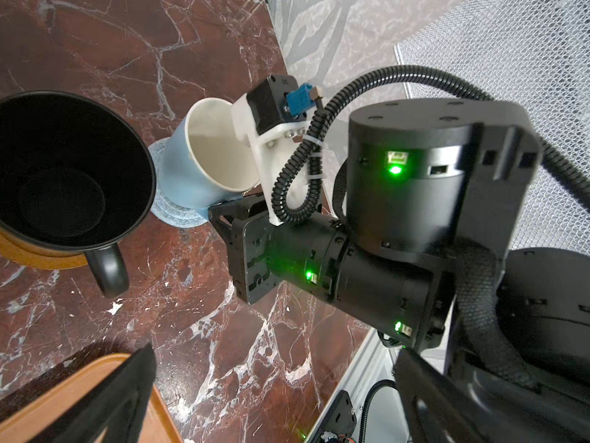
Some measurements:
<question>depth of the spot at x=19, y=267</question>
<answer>I'd say 184mm.</answer>
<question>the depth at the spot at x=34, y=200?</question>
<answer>Depth: 188mm.</answer>
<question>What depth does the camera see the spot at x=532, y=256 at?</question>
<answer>Estimated at 139mm.</answer>
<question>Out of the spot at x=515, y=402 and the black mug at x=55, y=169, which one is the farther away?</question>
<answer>That would be the black mug at x=55, y=169.</answer>
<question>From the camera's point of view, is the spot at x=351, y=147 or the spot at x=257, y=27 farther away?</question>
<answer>The spot at x=257, y=27 is more distant.</answer>
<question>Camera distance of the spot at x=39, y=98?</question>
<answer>129mm or so.</answer>
